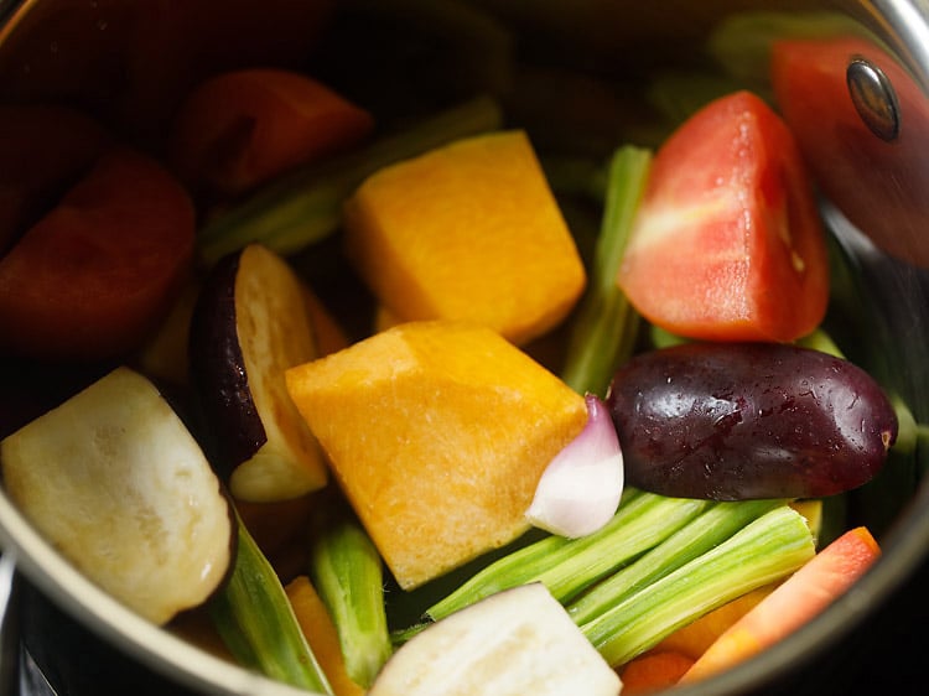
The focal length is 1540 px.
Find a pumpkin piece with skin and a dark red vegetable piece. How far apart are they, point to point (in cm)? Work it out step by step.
Pumpkin piece with skin: at (437, 437), depth ≈ 26.7 cm
Dark red vegetable piece: at (748, 422), depth ≈ 25.7 cm
Difference across the image ≈ 5.2 cm
Depth difference = 26.7 − 25.7 = 1.0 cm
Straight-line distance = √(difference across the image² + depth difference²) = √(5.2² + 1.0²) = 5.3 cm
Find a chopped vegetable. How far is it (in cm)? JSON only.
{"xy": [332, 185], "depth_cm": 30.3}
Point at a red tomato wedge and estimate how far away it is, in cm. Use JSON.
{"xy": [728, 230], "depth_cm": 27.6}
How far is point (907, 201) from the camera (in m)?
0.270
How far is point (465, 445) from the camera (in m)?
0.267
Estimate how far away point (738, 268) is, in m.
0.272
